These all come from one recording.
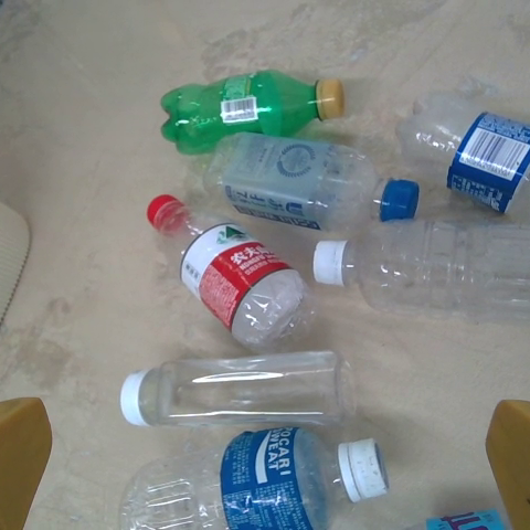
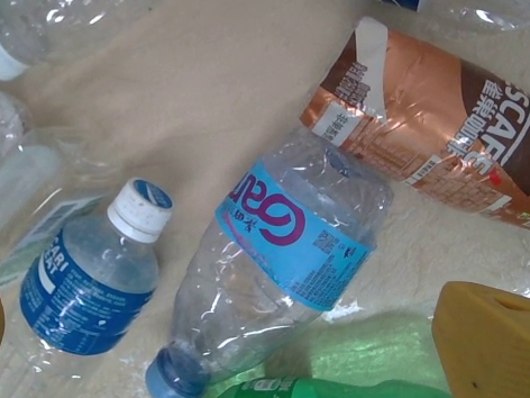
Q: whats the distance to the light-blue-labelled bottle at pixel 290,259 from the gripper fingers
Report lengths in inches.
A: 4.2 inches.
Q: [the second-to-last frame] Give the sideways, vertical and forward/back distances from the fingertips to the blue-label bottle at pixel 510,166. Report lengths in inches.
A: 5.7 inches to the right, 0.3 inches up and 7.5 inches forward.
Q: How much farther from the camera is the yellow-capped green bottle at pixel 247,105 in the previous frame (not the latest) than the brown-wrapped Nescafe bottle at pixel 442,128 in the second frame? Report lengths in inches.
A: 7.3 inches.
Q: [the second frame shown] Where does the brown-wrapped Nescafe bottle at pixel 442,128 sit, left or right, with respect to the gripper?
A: Right.
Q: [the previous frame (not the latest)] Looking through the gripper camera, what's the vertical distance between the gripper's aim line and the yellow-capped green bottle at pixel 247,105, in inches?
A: 1.1 inches up.
